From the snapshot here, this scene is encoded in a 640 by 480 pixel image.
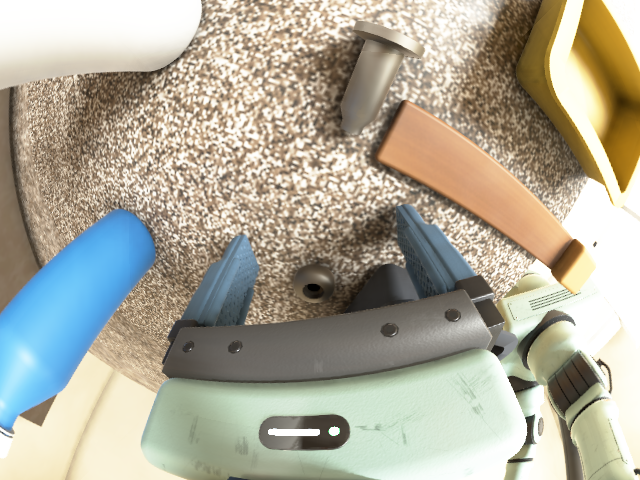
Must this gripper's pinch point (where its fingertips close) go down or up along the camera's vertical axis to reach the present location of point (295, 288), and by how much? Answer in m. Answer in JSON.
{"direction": "down", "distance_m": 0.036}

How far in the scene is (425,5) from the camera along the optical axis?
82 millimetres

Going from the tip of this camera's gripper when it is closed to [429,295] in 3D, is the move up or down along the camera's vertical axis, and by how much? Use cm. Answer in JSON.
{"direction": "down", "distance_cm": 2.5}

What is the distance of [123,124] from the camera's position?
12.5cm

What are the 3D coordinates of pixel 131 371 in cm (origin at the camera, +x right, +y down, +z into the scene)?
(-44.7, 31.2, 39.4)

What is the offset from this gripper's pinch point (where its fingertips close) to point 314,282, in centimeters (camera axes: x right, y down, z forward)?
(-0.6, 3.1, 1.5)

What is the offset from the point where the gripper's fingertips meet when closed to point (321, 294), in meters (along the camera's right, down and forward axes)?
(-0.001, 0.041, 0.024)

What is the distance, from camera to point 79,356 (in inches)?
3.46

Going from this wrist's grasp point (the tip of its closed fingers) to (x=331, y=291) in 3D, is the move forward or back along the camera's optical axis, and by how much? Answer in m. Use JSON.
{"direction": "forward", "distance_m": 0.021}

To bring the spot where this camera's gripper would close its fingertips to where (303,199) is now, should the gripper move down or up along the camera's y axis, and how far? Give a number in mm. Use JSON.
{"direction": "up", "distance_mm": 25}

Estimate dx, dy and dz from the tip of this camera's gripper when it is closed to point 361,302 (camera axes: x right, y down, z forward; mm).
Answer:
(29, 47, 20)

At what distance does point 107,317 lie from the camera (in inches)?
4.79

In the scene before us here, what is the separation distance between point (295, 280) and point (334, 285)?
0.094ft

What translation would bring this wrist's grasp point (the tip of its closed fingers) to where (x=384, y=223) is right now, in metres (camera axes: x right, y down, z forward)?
(0.041, -0.010, 0.004)

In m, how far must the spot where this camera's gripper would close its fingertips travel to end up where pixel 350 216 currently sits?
0.023

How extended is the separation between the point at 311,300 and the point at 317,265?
2.8 centimetres

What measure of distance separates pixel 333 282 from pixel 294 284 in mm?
28

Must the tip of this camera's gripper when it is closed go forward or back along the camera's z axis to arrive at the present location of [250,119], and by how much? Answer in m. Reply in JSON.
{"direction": "back", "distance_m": 0.027}

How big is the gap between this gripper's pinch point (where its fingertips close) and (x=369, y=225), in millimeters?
33

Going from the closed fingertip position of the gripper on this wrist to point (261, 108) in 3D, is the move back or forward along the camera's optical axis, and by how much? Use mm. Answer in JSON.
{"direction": "back", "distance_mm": 30}
